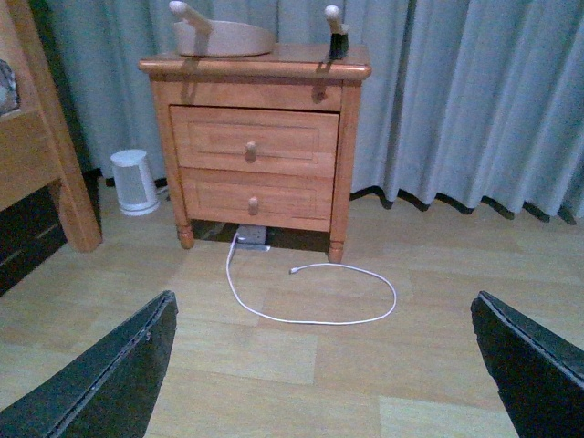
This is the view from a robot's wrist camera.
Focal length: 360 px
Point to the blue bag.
There isn't a blue bag in this view.
So how far away from us is point (280, 391) in this picture?
0.677 m.
Checking: how far is the socket block from my camera right now?
1.050 m.
Give me the depth of point (290, 149).
0.822 m.
